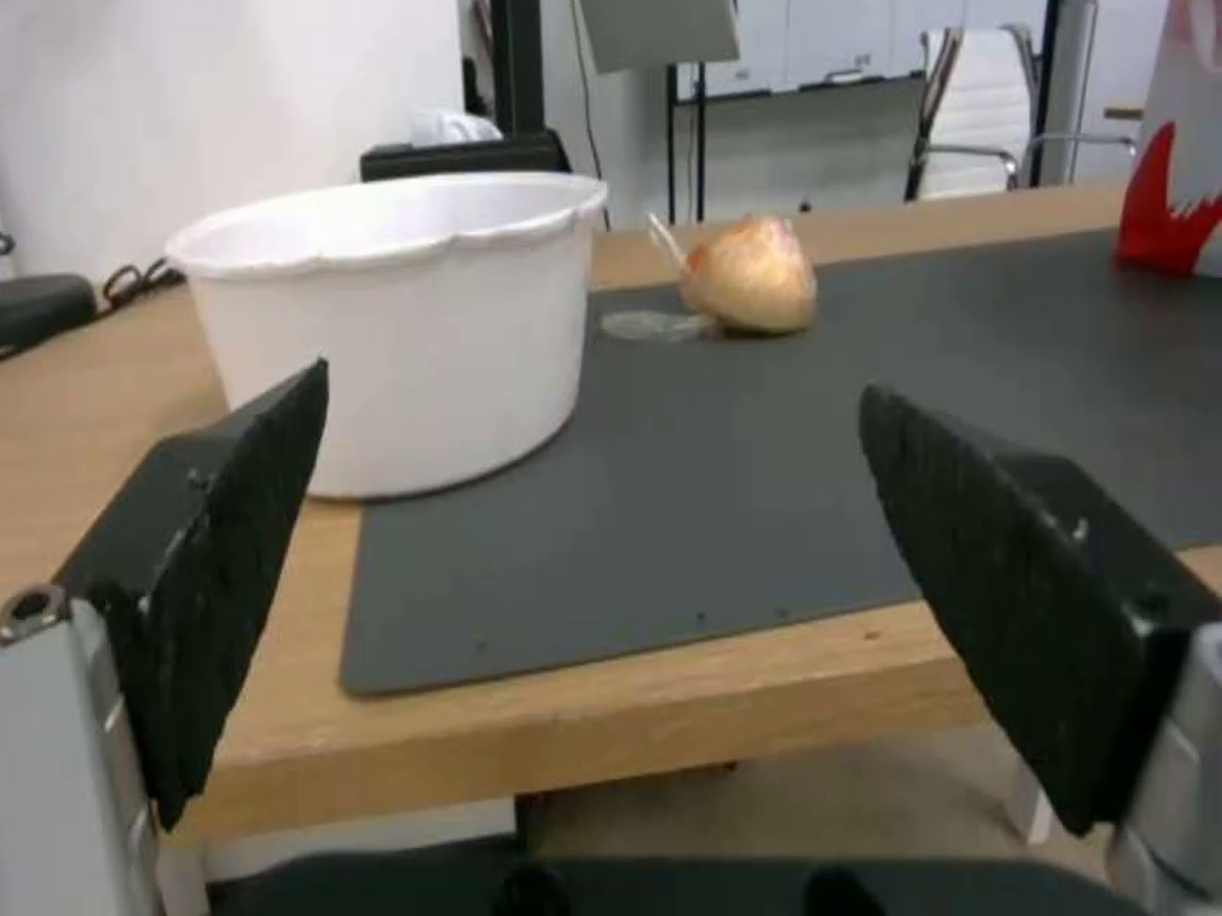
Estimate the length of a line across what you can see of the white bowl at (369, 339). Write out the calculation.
True size ≈ 17.9 cm
Edge pixels: (213, 355), (584, 319)
Size in pixels = √((584 - 213)² + (355 - 319)²) = 373 px
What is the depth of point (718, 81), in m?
2.754
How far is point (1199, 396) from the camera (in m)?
0.358
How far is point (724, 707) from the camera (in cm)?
22.6
